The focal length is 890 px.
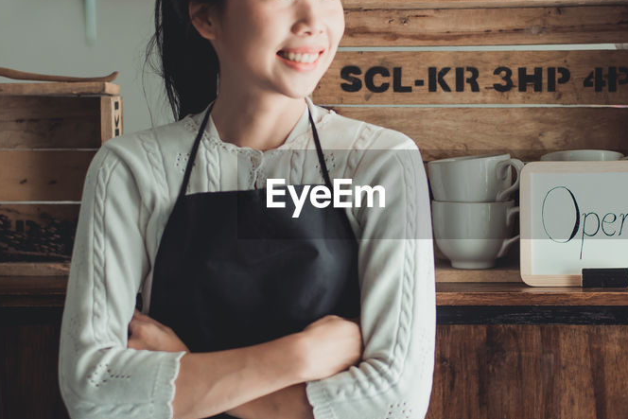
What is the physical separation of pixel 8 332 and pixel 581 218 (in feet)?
3.06

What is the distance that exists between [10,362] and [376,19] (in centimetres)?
84

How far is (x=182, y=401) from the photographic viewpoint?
1.06 metres

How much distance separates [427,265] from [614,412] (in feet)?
1.56

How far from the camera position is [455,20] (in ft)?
5.16

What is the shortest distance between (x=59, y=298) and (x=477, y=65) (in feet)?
2.66

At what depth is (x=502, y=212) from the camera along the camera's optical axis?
141cm

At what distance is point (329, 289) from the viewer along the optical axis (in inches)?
44.0

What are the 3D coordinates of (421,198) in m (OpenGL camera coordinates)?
(0.14, 0.01, -1.12)

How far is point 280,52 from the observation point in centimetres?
111

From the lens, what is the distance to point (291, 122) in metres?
1.19

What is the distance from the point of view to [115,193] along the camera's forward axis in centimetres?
115

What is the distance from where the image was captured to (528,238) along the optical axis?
4.50 ft

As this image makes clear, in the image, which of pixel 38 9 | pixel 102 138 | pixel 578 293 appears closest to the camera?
pixel 578 293

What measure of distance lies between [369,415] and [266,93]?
1.39 ft

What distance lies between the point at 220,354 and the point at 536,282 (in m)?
0.55

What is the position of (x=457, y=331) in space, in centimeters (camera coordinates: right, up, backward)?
(22, -19, -138)

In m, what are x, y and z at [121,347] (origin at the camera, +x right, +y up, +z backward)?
(-0.23, -0.17, -1.10)

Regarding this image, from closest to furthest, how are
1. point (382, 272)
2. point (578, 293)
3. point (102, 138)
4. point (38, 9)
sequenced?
point (382, 272), point (578, 293), point (102, 138), point (38, 9)

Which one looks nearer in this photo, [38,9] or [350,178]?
[350,178]

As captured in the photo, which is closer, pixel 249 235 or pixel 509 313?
pixel 249 235

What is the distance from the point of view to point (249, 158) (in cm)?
117

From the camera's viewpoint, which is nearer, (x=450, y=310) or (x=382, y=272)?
(x=382, y=272)
